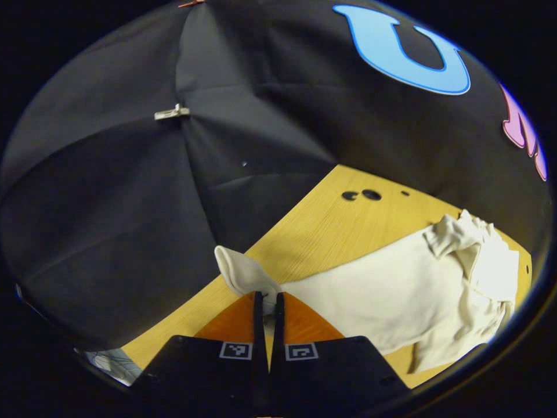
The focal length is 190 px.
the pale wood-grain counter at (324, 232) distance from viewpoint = 33.8 cm
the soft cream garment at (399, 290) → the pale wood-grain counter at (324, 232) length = 18.4 cm
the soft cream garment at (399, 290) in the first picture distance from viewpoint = 21.4 cm
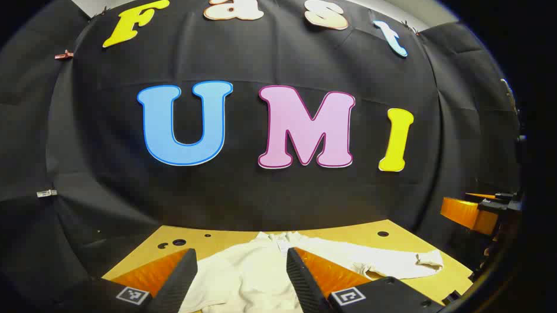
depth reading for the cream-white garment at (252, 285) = 37.6 cm
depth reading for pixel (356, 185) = 70.4 cm
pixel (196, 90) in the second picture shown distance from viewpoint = 54.9 cm
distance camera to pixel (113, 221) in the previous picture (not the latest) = 34.6 cm
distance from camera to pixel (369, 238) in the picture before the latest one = 31.2 cm
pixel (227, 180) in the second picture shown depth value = 63.3 cm
